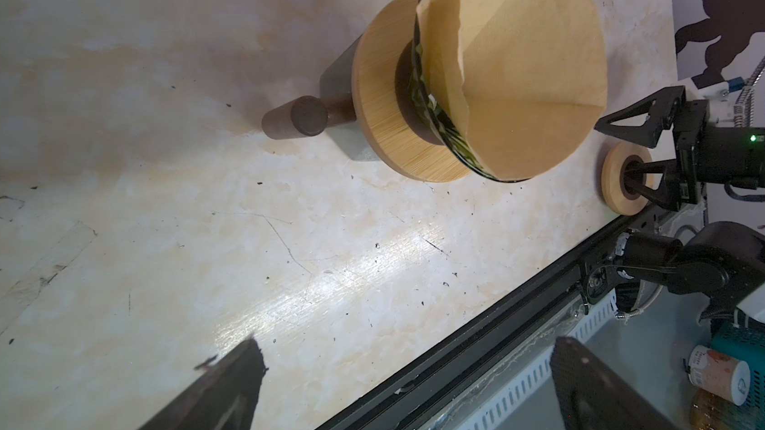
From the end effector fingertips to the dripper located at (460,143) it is 7.2 cm.
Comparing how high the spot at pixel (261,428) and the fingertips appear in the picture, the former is lower.
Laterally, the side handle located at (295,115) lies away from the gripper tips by 5.3 cm left.
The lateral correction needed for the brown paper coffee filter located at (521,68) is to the right.
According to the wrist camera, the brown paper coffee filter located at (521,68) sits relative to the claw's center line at 6.8 cm up.
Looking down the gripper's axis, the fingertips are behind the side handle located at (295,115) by 8.8 cm.
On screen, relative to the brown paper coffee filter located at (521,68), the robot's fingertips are lower.
